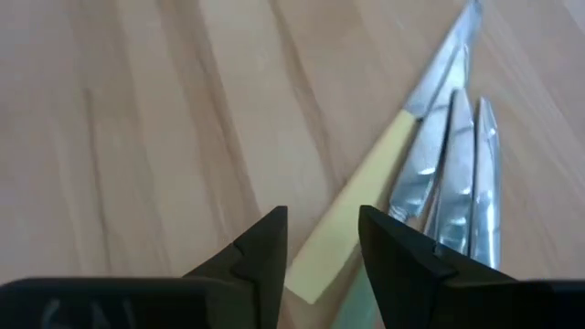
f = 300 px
[request] How much distance separates the camera from the yellow handle at 337,246?
[reply] 14.2 cm.
[request] Need depth of the point at 129,217 from the camera.
[reply] 14.1 cm.
[request] Is the point at 169,24 farther from the camera than the point at 313,304, or is it the other way around?
[reply] The point at 169,24.
[request] Estimate depth: the point at 132,107.
[reply] 15.6 cm.
[request] Give me the depth of the point at 483,21.
[reply] 18.6 cm.
